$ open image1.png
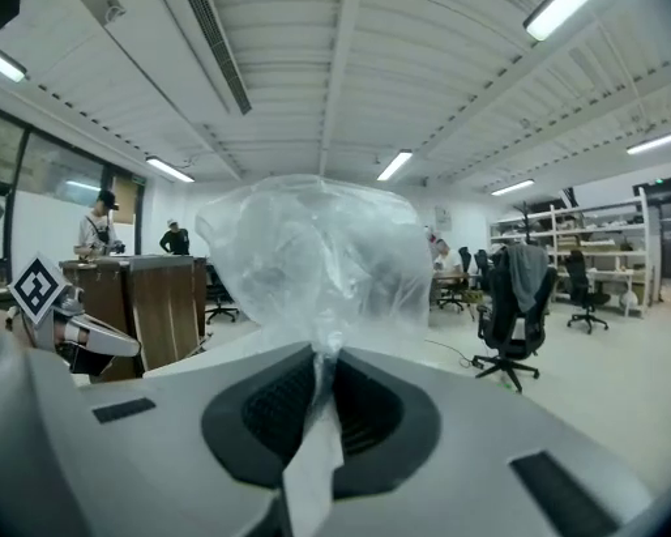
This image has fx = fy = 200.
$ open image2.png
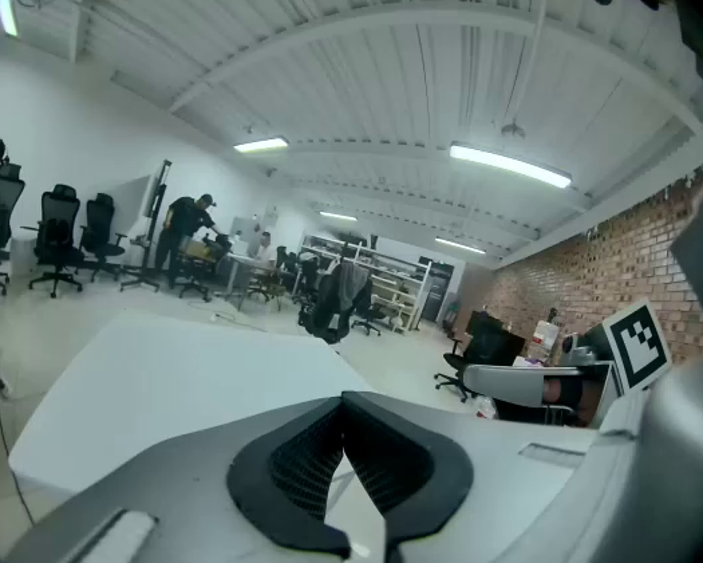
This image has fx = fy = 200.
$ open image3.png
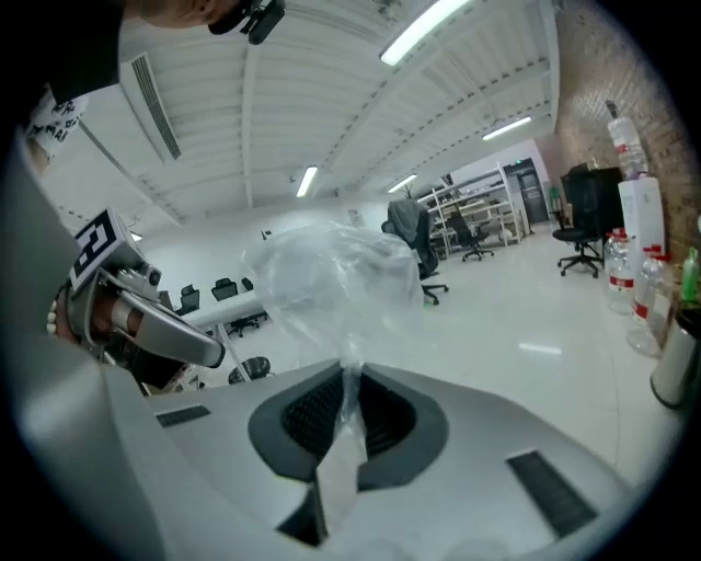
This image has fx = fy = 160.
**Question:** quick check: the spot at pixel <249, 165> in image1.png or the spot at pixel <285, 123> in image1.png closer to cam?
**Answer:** The spot at pixel <285, 123> in image1.png.

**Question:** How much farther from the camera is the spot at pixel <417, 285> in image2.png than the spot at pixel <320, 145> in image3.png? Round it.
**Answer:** 227 cm.

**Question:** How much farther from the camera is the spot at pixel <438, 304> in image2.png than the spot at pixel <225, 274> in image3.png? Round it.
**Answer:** 180 cm.

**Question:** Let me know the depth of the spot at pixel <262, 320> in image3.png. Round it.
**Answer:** 318 cm.

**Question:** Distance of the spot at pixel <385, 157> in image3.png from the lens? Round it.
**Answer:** 338 cm.

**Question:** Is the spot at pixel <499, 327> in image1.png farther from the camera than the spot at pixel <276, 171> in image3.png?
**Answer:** No.

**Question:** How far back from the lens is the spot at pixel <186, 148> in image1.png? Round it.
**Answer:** 243 cm.

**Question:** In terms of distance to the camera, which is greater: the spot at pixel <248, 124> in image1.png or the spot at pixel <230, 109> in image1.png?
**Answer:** The spot at pixel <248, 124> in image1.png.

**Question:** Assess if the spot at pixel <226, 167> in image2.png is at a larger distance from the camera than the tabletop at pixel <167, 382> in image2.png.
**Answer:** Yes.

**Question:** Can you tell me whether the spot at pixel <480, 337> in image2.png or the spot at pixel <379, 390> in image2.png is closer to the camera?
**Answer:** The spot at pixel <379, 390> in image2.png.

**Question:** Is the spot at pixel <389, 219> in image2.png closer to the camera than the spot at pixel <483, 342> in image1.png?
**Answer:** No.

